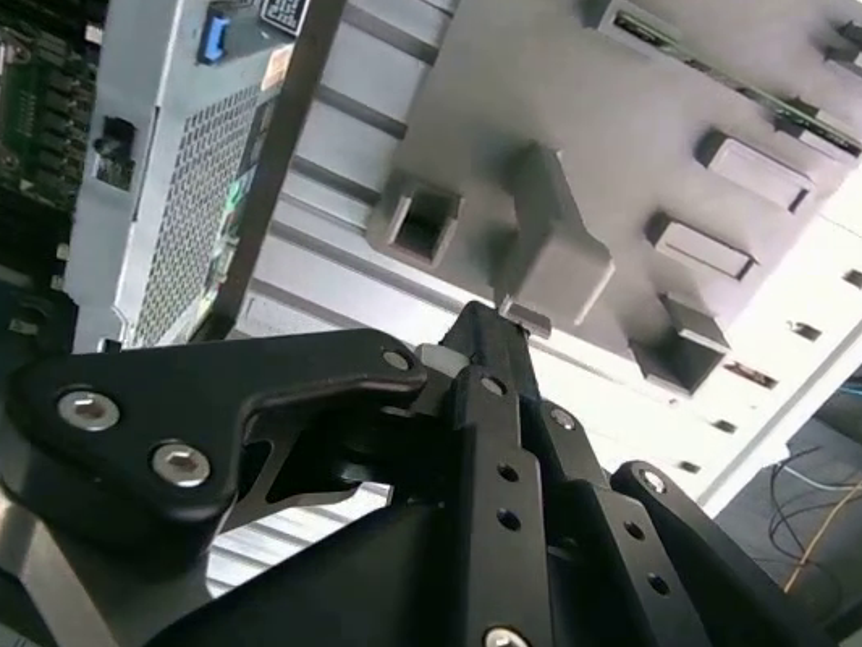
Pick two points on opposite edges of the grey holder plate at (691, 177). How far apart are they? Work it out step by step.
Physical size ≈ 21.4 cm
Edge pixels: (445, 45), (814, 216)
Size in pixels = √((814 − 445)² + (216 − 45)²) = 407 px
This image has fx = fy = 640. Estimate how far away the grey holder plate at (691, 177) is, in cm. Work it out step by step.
Distance = focal length × physical size / size in pixels = 640 × 21.4 / 407 = 33.7 cm
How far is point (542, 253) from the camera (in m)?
0.215
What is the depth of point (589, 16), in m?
0.298
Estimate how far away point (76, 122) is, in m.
0.319
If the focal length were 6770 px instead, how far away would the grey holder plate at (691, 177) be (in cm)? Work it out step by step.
Distance = focal length × physical size / size in pixels = 6770 × 21.4 / 407 = 356.0 cm
